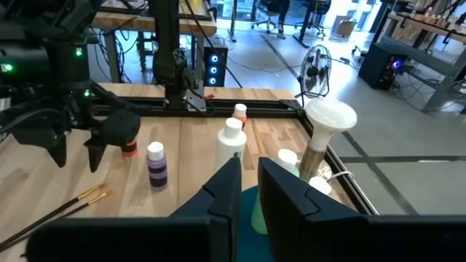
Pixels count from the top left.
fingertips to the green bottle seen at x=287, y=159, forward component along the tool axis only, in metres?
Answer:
About 0.191m, forward only.
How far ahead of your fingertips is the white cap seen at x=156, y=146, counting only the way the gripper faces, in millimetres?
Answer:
272mm or so.
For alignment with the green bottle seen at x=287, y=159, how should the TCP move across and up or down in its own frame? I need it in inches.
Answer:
Move 2.5in to the right and 3.8in down.
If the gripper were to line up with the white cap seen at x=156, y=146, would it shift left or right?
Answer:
My answer: left.
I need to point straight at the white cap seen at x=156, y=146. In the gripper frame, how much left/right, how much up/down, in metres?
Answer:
Go 0.140m to the left and 0.115m down.
